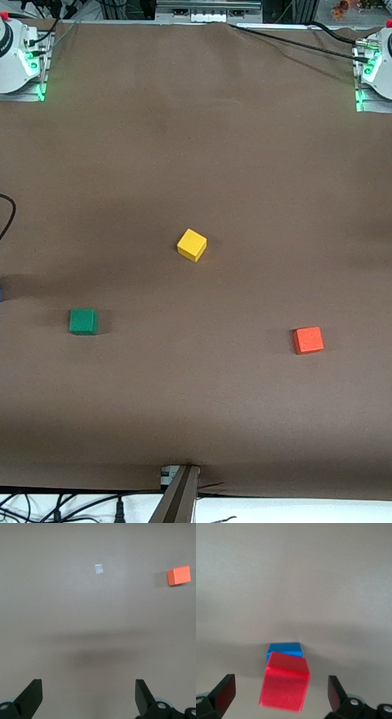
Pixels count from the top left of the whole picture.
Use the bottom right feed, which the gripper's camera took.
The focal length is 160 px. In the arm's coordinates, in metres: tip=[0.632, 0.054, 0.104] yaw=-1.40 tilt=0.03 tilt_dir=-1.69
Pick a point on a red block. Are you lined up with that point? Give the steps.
Red block: at (285, 686)
Going straight down, the gripper lands at: (283, 676)
Offset right in the picture ≈ 0.001 m
Offset up in the picture ≈ -0.012 m
Picture right, in the arm's axes = (cos(yaw), sin(yaw)) = (cos(-1.40), sin(-1.40)) = (0.170, -0.985)
Picture up, in the arm's axes = (-sin(yaw), cos(yaw)) = (0.985, 0.170)
Move = offset right × picture right + offset up × picture up = 0.001 × (0.170, -0.985) + (-0.012) × (0.985, 0.170) = (-0.012, -0.003) m
Goal = tip + move = (0.632, 0.054) + (-0.012, -0.003) = (0.620, 0.051) m
Distance to move = √((-0.012)² + (-0.003)²) = 0.012 m
Lined up (within 0.02 m)? 0.012 < 0.02, so yes
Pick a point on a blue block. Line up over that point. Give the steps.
Blue block: at (285, 650)
Going straight down, the gripper lands at: (283, 676)
Offset right in the picture ≈ 0.001 m
Offset up in the picture ≈ 0.011 m
Picture right, in the arm's axes = (cos(yaw), sin(yaw)) = (cos(-1.40), sin(-1.40)) = (0.170, -0.985)
Picture up, in the arm's axes = (-sin(yaw), cos(yaw)) = (0.985, 0.170)
Move = offset right × picture right + offset up × picture up = 0.001 × (0.170, -0.985) + 0.011 × (0.985, 0.170) = (0.011, 0.001) m
Goal = tip + move = (0.632, 0.054) + (0.011, 0.001) = (0.643, 0.055) m
Distance to move = √(0.011² + 0.001²) = 0.011 m
Lined up before the move (within 0.02 m)? 0.011 < 0.02, so yes
